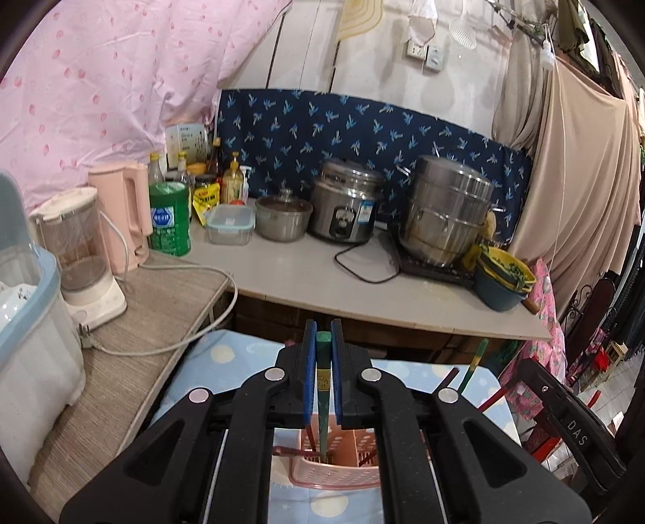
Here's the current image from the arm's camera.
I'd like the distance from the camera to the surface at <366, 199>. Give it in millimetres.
Roughly 756 mm.
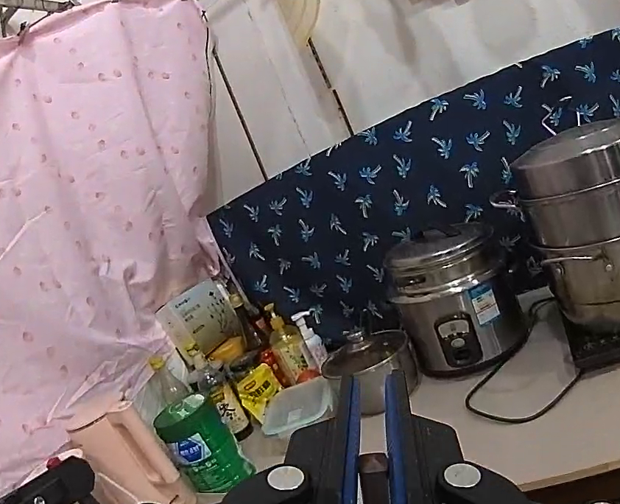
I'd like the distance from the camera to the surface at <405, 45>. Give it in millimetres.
Roughly 1057 mm.
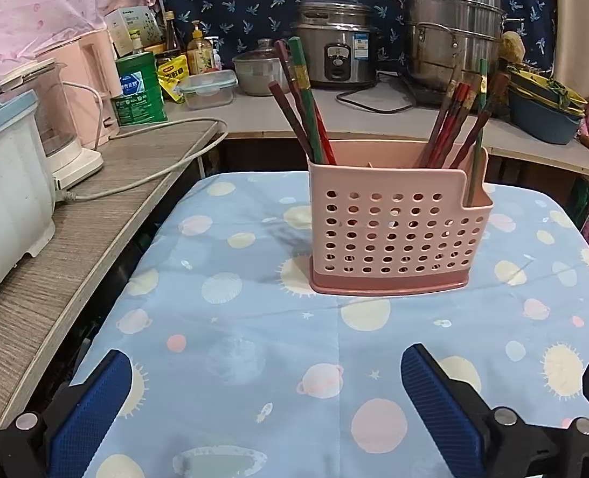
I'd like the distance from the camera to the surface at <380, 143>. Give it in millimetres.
Roughly 308 mm.
